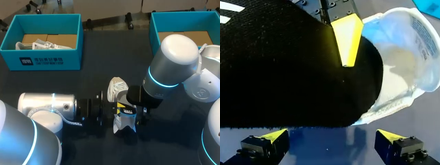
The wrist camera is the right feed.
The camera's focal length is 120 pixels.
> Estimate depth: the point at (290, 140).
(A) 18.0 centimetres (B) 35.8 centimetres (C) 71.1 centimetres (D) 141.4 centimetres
(A) 18.0 centimetres
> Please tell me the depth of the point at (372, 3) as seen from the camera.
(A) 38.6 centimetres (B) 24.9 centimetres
(B) 24.9 centimetres
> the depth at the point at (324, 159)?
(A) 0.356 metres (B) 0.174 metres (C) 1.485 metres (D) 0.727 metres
(B) 0.174 metres
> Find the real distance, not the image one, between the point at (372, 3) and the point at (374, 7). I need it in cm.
1.4 centimetres
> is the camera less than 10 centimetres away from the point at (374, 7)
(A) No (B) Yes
(A) No
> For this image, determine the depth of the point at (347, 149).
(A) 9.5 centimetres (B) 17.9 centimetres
(B) 17.9 centimetres
